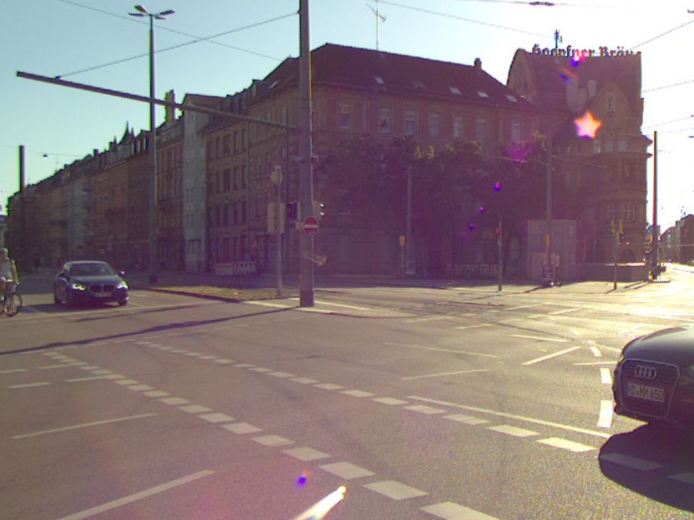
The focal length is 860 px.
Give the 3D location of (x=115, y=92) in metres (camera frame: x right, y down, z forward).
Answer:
(-6.20, -4.42, 24.33)

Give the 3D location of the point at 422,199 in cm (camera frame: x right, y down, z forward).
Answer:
(586, -449, 6561)

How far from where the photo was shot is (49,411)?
29.9 ft

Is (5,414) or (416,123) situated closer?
(5,414)

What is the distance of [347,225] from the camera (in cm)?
7277

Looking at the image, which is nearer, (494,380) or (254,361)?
(494,380)

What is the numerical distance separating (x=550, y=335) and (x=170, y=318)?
10014 millimetres

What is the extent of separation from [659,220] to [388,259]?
24.8 metres

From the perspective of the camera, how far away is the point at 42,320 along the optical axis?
2222cm

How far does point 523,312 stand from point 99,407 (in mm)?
15481

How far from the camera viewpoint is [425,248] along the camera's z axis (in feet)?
251

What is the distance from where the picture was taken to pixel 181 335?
1772 cm

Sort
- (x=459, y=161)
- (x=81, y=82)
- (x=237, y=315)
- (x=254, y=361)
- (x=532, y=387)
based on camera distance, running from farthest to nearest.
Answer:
1. (x=459, y=161)
2. (x=81, y=82)
3. (x=237, y=315)
4. (x=254, y=361)
5. (x=532, y=387)

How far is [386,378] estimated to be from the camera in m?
10.7

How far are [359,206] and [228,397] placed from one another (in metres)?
56.5

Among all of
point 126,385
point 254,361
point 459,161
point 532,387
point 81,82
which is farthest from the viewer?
point 459,161

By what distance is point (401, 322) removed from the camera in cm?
1934

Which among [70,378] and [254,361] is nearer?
[70,378]

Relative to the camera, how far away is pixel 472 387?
9.91 m

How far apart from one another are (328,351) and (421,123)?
6385cm

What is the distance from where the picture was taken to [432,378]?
1069 centimetres

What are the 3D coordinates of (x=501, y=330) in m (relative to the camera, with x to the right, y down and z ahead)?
(3.22, 1.39, 17.55)

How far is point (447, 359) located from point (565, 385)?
9.01 ft
